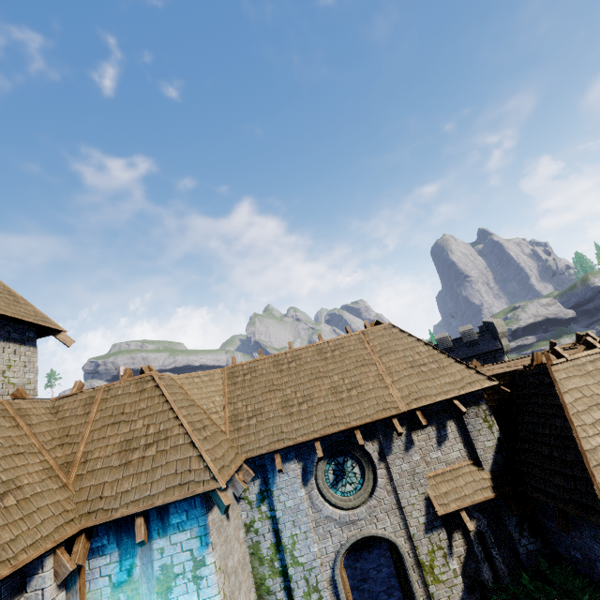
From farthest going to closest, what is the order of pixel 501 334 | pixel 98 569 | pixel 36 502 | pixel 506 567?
pixel 501 334 → pixel 506 567 → pixel 98 569 → pixel 36 502

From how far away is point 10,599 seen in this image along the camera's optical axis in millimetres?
5172

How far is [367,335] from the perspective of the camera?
12539 millimetres

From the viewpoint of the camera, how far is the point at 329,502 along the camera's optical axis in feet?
31.4

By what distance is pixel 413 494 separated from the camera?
372 inches

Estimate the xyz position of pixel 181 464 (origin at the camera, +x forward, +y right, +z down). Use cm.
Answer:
(704, -278, 386)

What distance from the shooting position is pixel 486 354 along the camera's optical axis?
31.0m

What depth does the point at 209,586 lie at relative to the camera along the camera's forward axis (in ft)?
21.1

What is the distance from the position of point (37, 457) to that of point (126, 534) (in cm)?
273

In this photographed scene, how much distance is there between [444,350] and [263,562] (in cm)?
2885

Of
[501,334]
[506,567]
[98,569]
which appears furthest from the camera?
[501,334]

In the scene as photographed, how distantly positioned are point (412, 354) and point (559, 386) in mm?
4276

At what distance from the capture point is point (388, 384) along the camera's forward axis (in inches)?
418

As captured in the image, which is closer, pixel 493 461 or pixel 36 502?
pixel 36 502

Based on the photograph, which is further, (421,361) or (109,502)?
(421,361)

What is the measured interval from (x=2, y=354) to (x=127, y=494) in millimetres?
6664

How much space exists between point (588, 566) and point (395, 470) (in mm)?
5185

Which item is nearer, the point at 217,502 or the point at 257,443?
the point at 217,502

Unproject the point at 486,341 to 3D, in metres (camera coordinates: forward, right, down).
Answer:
(31.11, 19.30, 4.33)

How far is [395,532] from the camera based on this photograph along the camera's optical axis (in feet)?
30.2

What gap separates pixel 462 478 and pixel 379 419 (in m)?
3.22

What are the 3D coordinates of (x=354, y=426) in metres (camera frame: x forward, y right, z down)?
(9.66, 1.77, 4.06)

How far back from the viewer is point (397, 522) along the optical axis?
9289mm
